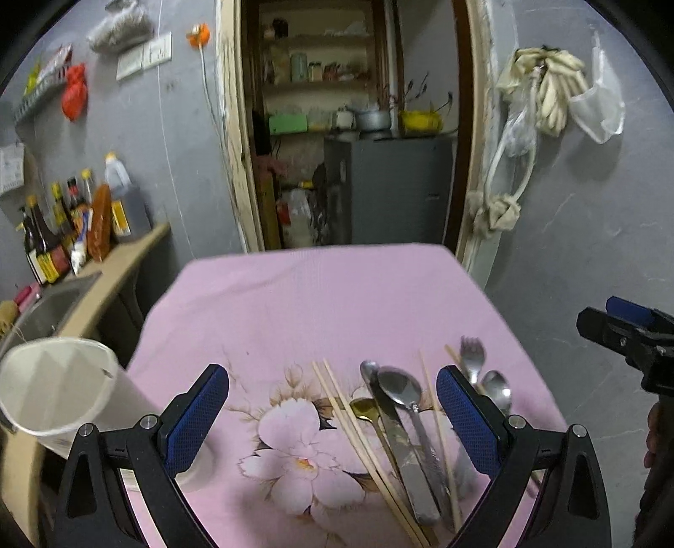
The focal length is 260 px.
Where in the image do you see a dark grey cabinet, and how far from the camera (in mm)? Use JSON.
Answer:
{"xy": [388, 189], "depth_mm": 1008}

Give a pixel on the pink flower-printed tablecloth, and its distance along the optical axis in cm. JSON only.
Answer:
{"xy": [319, 304], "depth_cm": 31.2}

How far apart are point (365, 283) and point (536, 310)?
664 millimetres

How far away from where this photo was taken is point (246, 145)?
568 mm

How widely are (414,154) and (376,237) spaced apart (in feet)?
1.352

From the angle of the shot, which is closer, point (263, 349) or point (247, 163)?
point (263, 349)

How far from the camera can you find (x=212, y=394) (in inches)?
3.61

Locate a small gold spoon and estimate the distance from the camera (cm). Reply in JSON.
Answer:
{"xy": [365, 408], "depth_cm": 20.5}

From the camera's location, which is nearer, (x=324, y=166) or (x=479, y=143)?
(x=479, y=143)

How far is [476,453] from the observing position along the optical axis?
6.7 cm

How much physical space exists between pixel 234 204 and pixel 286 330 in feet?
1.586

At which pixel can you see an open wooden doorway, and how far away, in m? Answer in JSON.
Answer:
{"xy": [463, 126], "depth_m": 0.630}

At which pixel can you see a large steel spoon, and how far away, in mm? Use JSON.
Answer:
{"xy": [400, 387], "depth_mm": 219}

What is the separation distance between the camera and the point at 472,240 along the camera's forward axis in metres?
0.781

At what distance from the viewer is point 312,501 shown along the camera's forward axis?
14.0 cm

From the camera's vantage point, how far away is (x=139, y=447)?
50mm

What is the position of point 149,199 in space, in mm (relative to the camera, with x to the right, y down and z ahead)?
(-503, -259, 547)

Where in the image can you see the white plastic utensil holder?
(55, 387)

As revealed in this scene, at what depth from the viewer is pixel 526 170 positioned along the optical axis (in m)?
0.524

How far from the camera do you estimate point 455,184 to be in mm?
781

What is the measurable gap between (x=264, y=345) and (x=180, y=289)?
0.187 meters

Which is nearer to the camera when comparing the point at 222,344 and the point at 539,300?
the point at 222,344

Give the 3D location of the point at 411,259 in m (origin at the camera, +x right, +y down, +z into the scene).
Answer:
(0.123, -0.054, 0.394)
